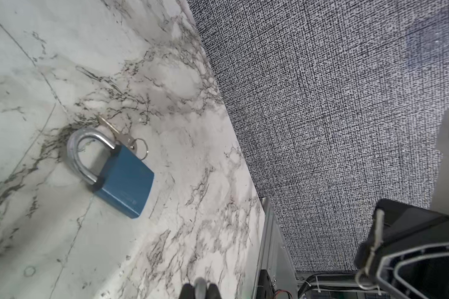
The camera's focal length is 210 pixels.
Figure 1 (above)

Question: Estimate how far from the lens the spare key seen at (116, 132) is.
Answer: 182mm

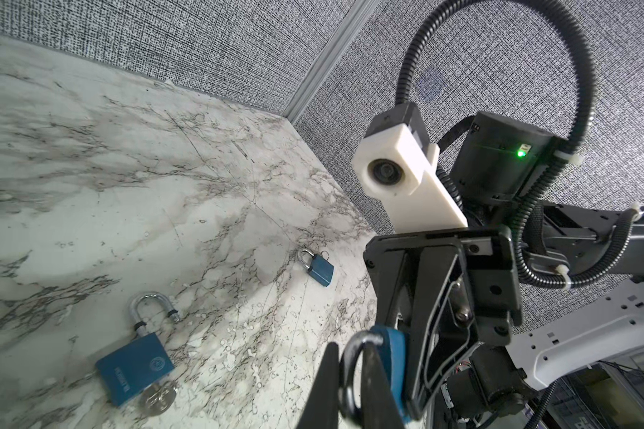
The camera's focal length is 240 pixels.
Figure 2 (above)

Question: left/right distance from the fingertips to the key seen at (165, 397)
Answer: 141mm left

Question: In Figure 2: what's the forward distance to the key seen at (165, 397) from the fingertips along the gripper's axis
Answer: 49mm

